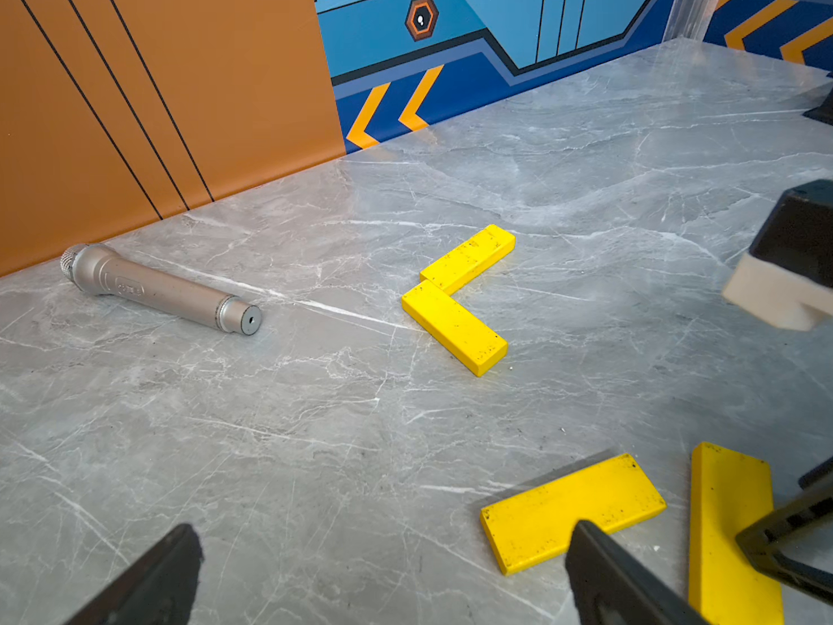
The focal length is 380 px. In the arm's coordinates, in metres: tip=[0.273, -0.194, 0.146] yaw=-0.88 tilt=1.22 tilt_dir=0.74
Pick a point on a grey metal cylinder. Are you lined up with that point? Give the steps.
Grey metal cylinder: at (101, 273)
Going straight down, the gripper lands at: (416, 623)
Gap right in the image ~ -0.289 m
Gap up in the image ~ 0.257 m
Image right, in the arm's axes = (cos(yaw), sin(yaw)) = (cos(-0.88), sin(-0.88)) = (0.637, -0.771)
Image up, in the arm's axes = (-sin(yaw), cos(yaw)) = (0.771, 0.637)
Move = gap right * image right + gap up * image up = -0.289 * (0.637, -0.771) + 0.257 * (0.771, 0.637) = (0.014, 0.387) m
Goal = tip + move = (0.273, -0.194) + (0.014, 0.387) = (0.287, 0.193) m
Length of the move = sqrt(0.014**2 + 0.387**2) = 0.387 m
Lined up (within 0.02 m)? 0.387 >= 0.02, so no
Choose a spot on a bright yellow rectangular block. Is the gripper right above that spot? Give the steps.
Bright yellow rectangular block: at (478, 254)
Going straight down, the gripper lands at: (416, 623)
Gap right in the image ~ 0.069 m
Gap up in the image ~ 0.245 m
Image right, in the arm's axes = (cos(yaw), sin(yaw)) = (cos(-0.88), sin(-0.88)) = (0.637, -0.771)
Image up, in the arm's axes = (-sin(yaw), cos(yaw)) = (0.771, 0.637)
Move = gap right * image right + gap up * image up = 0.069 * (0.637, -0.771) + 0.245 * (0.771, 0.637) = (0.233, 0.103) m
Goal = tip + move = (0.273, -0.194) + (0.233, 0.103) = (0.506, -0.091) m
Length of the move = sqrt(0.233**2 + 0.103**2) = 0.255 m
Lined up (within 0.02 m)? 0.255 >= 0.02, so no
